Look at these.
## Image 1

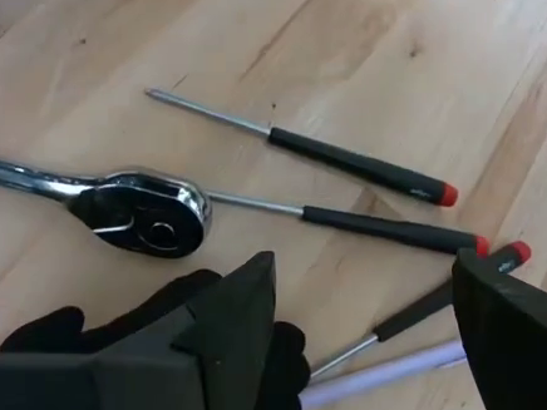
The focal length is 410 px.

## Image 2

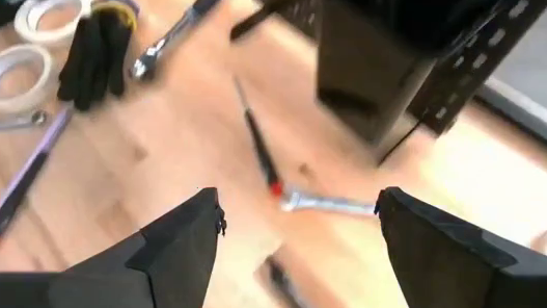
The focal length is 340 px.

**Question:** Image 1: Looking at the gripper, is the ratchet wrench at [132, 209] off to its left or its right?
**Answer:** left

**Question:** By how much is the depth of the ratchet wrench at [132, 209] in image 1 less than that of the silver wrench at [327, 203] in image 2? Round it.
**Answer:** 8 in

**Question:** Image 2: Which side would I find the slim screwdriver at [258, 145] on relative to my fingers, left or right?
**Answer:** left

